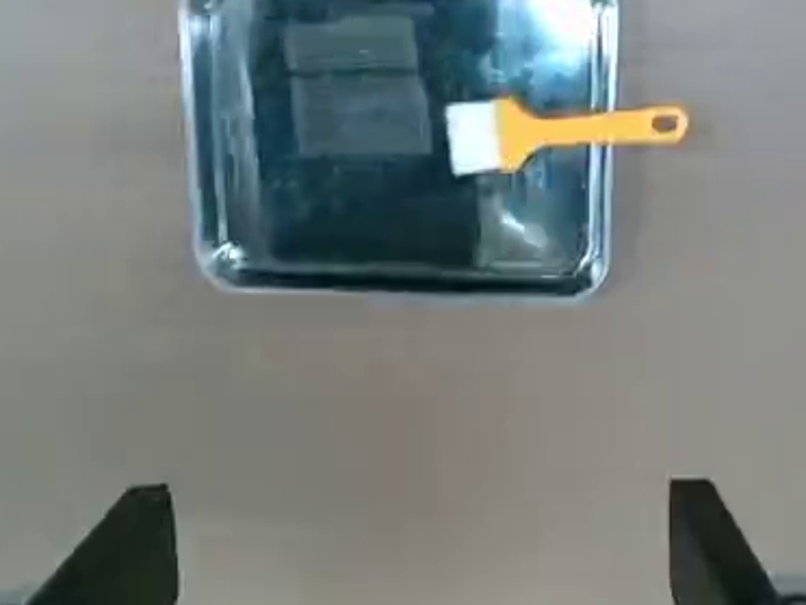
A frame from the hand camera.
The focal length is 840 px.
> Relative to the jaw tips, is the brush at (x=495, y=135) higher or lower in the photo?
higher
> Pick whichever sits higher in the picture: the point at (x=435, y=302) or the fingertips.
the point at (x=435, y=302)
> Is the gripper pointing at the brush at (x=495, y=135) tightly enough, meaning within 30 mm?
no
